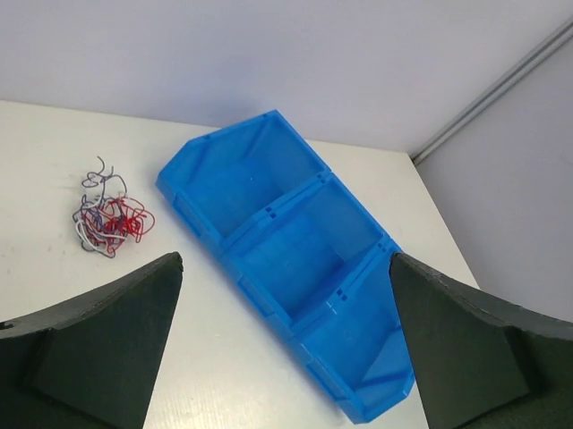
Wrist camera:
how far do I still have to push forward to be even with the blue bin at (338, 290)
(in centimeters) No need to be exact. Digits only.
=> 15
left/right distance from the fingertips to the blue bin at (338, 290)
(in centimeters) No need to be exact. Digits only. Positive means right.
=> 7
